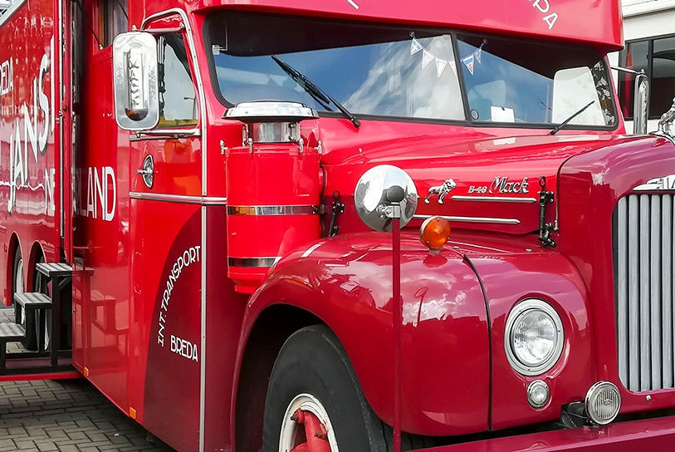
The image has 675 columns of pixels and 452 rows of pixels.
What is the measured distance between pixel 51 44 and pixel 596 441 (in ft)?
16.1

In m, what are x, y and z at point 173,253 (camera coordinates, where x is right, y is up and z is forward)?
(-0.77, -0.13, 4.64)

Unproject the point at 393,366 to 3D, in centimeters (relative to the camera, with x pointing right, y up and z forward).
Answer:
(17, -42, 297)

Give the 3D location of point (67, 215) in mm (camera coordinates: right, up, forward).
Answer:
(-1738, 69, 6444)

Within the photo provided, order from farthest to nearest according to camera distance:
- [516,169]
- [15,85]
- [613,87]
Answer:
[15,85], [613,87], [516,169]

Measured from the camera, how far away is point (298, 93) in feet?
14.3

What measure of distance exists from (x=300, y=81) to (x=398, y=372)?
1.85 metres

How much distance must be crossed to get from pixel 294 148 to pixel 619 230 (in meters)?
1.38

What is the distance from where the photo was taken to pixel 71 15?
626 centimetres

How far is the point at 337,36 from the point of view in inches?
174

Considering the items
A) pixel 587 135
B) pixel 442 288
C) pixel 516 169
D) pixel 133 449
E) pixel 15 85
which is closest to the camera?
pixel 442 288

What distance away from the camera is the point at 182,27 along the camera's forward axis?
4463 millimetres

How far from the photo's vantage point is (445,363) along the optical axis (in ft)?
9.57

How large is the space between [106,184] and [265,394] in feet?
7.00

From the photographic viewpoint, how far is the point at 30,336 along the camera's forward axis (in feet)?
21.7

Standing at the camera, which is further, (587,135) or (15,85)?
(15,85)

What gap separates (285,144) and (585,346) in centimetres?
147

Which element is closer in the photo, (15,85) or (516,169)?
(516,169)

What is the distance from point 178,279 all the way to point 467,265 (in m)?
1.91

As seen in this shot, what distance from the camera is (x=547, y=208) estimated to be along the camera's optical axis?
3421 mm

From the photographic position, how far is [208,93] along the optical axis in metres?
4.28

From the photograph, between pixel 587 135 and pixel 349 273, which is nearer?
pixel 349 273

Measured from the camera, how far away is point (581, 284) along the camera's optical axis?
3.22 metres
